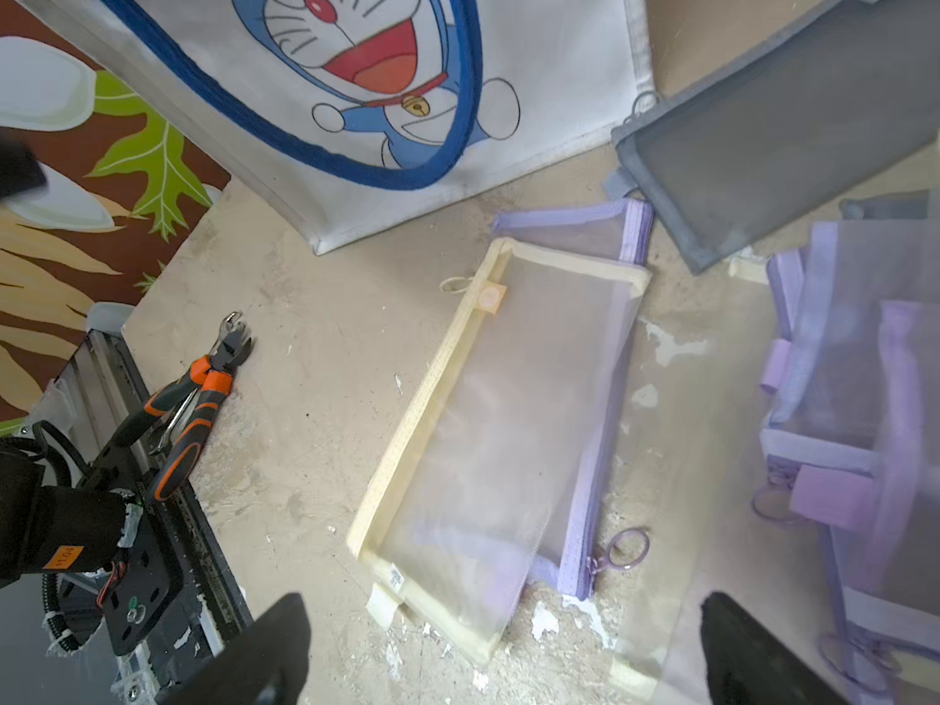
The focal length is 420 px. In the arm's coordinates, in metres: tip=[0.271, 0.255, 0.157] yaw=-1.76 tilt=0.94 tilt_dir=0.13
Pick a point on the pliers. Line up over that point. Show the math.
Pliers: at (212, 371)
Where the gripper would land: (614, 596)
Offset right in the image ≈ -0.346 m
Offset up in the image ≈ 0.167 m
Image right, in the arm's axes = (cos(yaw), sin(yaw)) = (cos(-1.76), sin(-1.76)) = (-0.188, -0.982)
Image up, in the arm's axes = (-sin(yaw), cos(yaw)) = (0.982, -0.188)
Move = offset right × image right + offset up × image up = -0.346 × (-0.188, -0.982) + 0.167 × (0.982, -0.188) = (0.229, 0.308) m
Goal = tip + move = (0.271, 0.255) + (0.229, 0.308) = (0.500, 0.563) m
Distance to move = √(0.229² + 0.308²) = 0.384 m
Lined up before the move (within 0.02 m)? 0.384 ≥ 0.02, so no
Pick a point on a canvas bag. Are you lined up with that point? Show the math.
Canvas bag: at (338, 98)
Where the gripper would land: (614, 596)
Offset right in the image ≈ -0.142 m
Offset up in the image ≈ 0.290 m
Image right, in the arm's axes = (cos(yaw), sin(yaw)) = (cos(-1.76), sin(-1.76)) = (-0.188, -0.982)
Image up, in the arm's axes = (-sin(yaw), cos(yaw)) = (0.982, -0.188)
Move = offset right × image right + offset up × image up = -0.142 × (-0.188, -0.982) + 0.290 × (0.982, -0.188) = (0.311, 0.085) m
Goal = tip + move = (0.271, 0.255) + (0.311, 0.085) = (0.582, 0.340) m
Distance to move = √(0.311² + 0.085²) = 0.322 m
Lined up (within 0.02 m)? 0.322 ≥ 0.02, so no
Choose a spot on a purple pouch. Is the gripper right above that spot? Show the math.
Purple pouch: at (607, 229)
Where the gripper would land: (614, 596)
Offset right in the image ≈ 0.016 m
Offset up in the image ≈ 0.212 m
Image right, in the arm's axes = (cos(yaw), sin(yaw)) = (cos(-1.76), sin(-1.76)) = (-0.188, -0.982)
Image up, in the arm's axes = (-sin(yaw), cos(yaw)) = (0.982, -0.188)
Move = offset right × image right + offset up × image up = 0.016 × (-0.188, -0.982) + 0.212 × (0.982, -0.188) = (0.205, -0.056) m
Goal = tip + move = (0.271, 0.255) + (0.205, -0.056) = (0.476, 0.199) m
Distance to move = √(0.205² + (-0.056)²) = 0.213 m
Lined up (within 0.02 m)? 0.213 ≥ 0.02, so no
